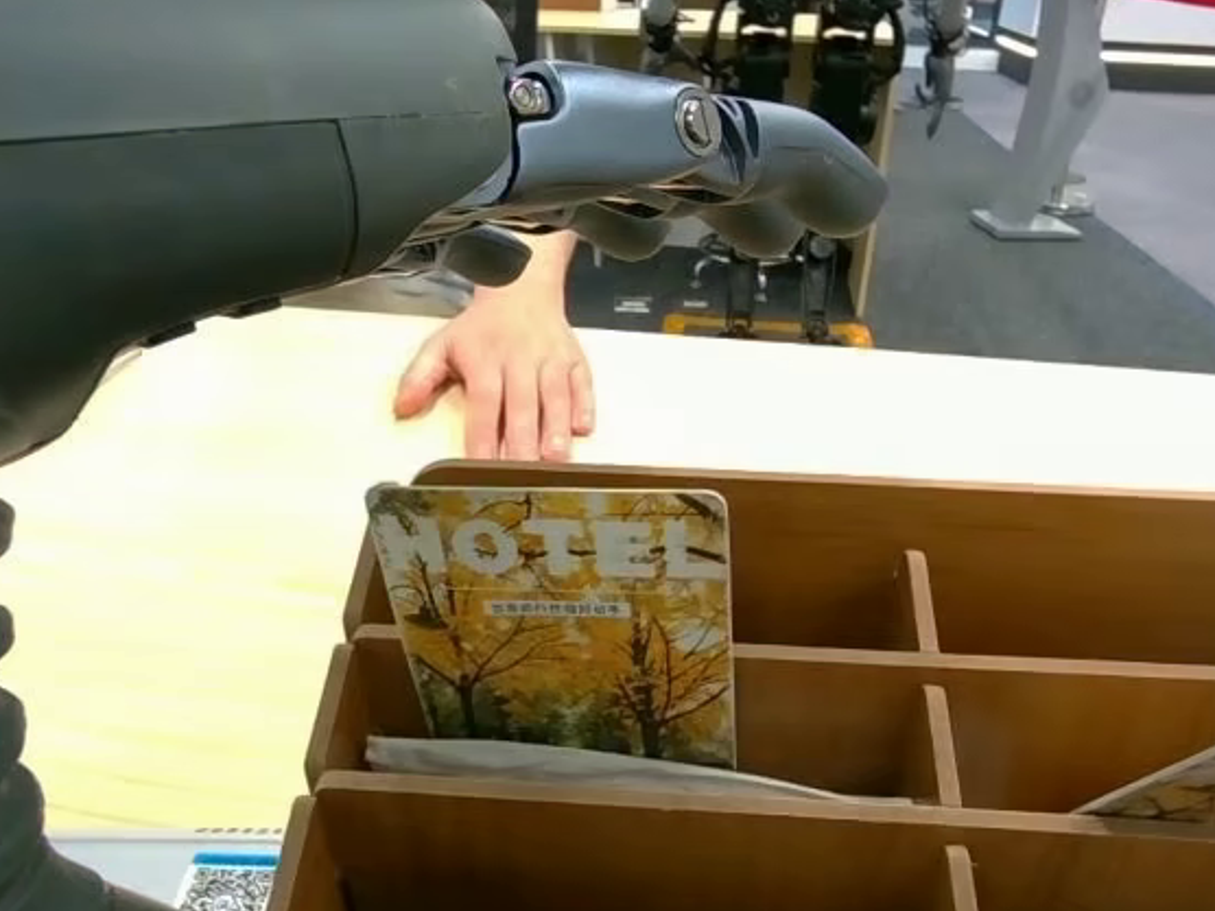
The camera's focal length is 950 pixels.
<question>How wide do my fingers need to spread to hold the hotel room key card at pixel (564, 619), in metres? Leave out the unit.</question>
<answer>0.049</answer>
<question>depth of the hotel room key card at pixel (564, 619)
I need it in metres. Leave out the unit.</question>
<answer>0.137</answer>
